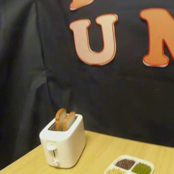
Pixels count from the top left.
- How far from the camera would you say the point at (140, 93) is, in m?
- 0.792 m
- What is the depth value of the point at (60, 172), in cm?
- 56.7 cm
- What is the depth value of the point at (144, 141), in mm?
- 822 mm
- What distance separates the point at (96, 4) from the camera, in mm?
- 812 mm
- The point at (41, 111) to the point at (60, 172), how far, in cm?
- 59.6 cm
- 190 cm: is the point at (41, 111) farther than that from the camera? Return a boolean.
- false
